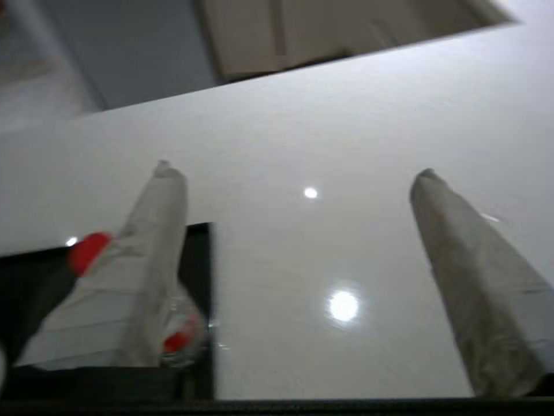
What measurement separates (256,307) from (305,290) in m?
0.061

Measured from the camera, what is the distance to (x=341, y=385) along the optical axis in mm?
377

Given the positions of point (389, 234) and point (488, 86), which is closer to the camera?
point (389, 234)

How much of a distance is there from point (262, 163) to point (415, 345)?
12.83 inches

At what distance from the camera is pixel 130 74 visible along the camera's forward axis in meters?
1.840

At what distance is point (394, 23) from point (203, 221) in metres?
1.264

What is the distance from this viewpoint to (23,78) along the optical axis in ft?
8.476

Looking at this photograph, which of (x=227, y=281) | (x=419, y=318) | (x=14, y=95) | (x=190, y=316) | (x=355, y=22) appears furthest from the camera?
(x=14, y=95)

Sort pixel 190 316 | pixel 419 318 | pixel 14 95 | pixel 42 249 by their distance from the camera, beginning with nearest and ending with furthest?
pixel 190 316 → pixel 419 318 → pixel 42 249 → pixel 14 95

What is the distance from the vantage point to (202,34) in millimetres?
1759

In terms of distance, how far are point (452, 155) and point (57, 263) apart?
57.5 centimetres

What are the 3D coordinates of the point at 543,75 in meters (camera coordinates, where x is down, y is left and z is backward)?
(-0.217, -0.437, -0.614)

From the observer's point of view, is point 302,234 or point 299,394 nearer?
point 299,394

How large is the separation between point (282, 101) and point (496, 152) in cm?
34.6

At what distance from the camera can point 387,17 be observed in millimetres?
1457

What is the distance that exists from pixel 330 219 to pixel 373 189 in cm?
7.8

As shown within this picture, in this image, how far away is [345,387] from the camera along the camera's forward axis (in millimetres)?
376

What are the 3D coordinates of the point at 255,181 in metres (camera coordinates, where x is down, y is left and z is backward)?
(-0.039, 0.032, -0.555)

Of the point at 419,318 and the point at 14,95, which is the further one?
the point at 14,95

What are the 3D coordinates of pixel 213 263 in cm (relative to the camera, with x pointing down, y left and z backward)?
(7.1, 8.1, -47.7)

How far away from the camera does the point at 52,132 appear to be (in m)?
0.693

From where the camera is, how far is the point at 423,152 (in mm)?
547

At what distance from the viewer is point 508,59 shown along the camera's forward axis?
0.650m
